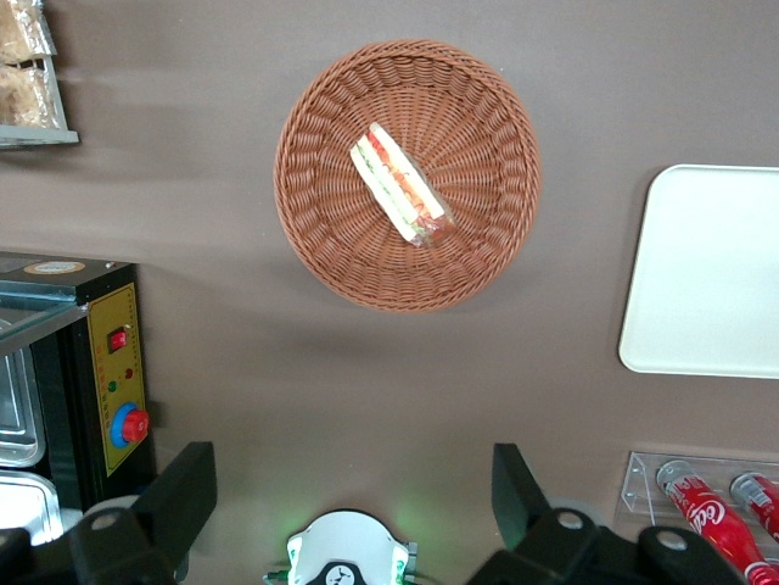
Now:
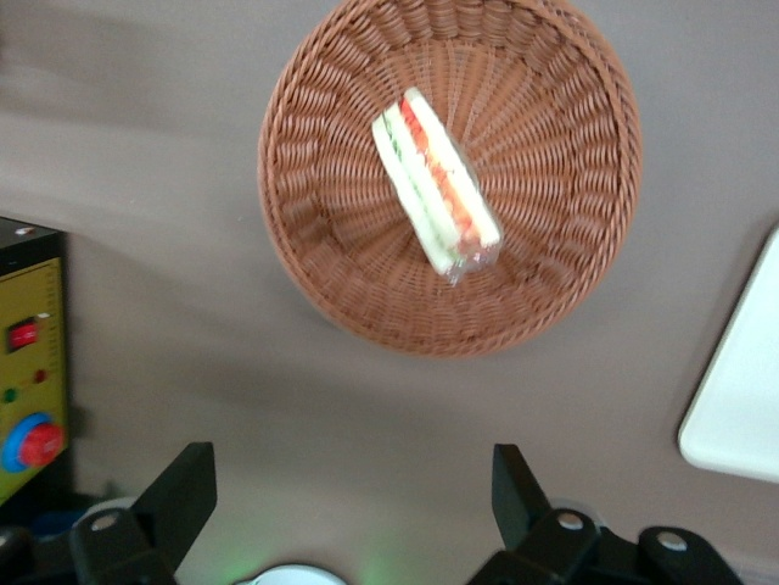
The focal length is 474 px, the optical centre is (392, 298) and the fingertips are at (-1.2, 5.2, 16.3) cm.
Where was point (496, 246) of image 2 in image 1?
[443, 218]
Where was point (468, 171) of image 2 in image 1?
[418, 172]
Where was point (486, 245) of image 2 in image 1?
[435, 217]
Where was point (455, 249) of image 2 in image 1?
[415, 222]
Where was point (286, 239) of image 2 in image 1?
[301, 241]
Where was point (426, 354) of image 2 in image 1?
[413, 309]
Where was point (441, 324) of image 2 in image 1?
[421, 287]
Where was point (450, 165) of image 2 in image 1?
[406, 169]
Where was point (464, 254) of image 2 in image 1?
[421, 225]
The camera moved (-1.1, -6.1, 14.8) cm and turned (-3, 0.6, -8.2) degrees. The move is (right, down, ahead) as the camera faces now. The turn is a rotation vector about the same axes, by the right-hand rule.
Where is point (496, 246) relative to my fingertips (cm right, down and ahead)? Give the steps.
Match in image 1: (443, 218)
Lens distortion: small
Corrected for the turn = (443, 218) rotated by (3, -0.6, 8.2) degrees = (451, 200)
Parallax in y = 200 − 246 = -46 px
Pixels from centre = 200 − 298 = -98 px
Depth = (focal length × move down − pixels from centre × move ahead) / parallax = (474 × (-6.1) − (-98) × 14.8) / (-46) = (-2891.4 − (-1450.4)) / (-46) = -1441 / (-46) = 31.3 cm
Right of the camera = (x − centre x) × depth / focal length = (496 − 392) × 31.3 / 474 = 6.9 cm
Down from the camera = (y − centre y) × depth / focal length = (246 − 298) × 31.3 / 474 = -3.4 cm
From the fingertips = (right, down, depth) − fingertips = (6.9, -3.4, 31.3) − (-1.2, 5.2, 16.3) = (8.1, -8.6, 15.0) cm
Between the fingers? no
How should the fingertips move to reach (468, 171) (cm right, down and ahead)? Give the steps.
Match in image 1: (418, 172)
Lens distortion: small
Corrected for the turn = (418, 172) rotated by (3, -0.6, 8.2) degrees = (433, 150)
Parallax in x = 433 − 468 = -35 px
Pixels from centre = 433 − 392 = 41 px
Depth = (focal length × move right − pixels from centre × move ahead) / parallax = (474 × (-1.1) − 41 × 14.8) / (-35) = (-521.4 − 606.8) / (-35) = -1128.2 / (-35) = 32.2 cm
Right of the camera = (x − centre x) × depth / focal length = (468 − 392) × 32.2 / 474 = 5.2 cm
Down from the camera = (y − centre y) × depth / focal length = (171 − 298) × 32.2 / 474 = -8.6 cm
From the fingertips = (right, down, depth) − fingertips = (5.2, -8.6, 32.2) − (-1.2, 5.2, 16.3) = (6.4, -13.8, 15.9) cm
Between the fingers? no
